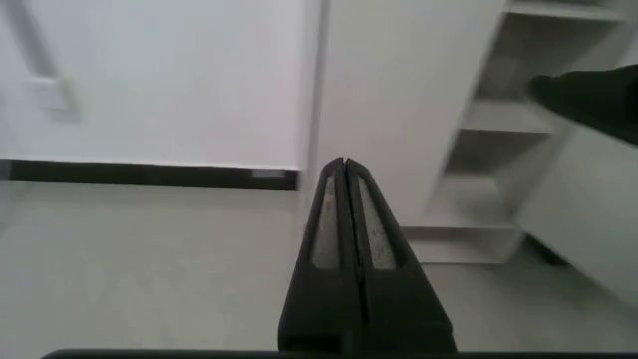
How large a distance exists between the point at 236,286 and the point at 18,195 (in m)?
0.680

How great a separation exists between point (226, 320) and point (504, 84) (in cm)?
88.3

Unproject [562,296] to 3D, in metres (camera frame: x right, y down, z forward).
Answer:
(0.652, 0.301, 0.834)

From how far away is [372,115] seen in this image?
572 millimetres

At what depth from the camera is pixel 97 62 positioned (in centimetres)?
75.6

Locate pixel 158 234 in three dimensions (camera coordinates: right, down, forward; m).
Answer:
(-0.410, 0.135, 0.832)

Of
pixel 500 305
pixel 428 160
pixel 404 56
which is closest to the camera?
pixel 404 56

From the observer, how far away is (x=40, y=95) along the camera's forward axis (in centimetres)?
76.4

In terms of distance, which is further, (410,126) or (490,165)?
(490,165)

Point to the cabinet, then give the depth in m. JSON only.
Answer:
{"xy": [419, 100], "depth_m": 0.561}

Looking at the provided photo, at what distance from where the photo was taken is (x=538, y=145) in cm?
71.7

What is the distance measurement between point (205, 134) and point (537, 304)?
3.221 feet

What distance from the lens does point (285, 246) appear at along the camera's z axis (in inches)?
33.33

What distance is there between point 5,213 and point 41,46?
0.448 m

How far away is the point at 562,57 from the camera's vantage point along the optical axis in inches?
26.06

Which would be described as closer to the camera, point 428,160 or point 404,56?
point 404,56

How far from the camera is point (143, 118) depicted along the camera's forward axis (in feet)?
2.763

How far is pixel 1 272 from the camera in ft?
2.365
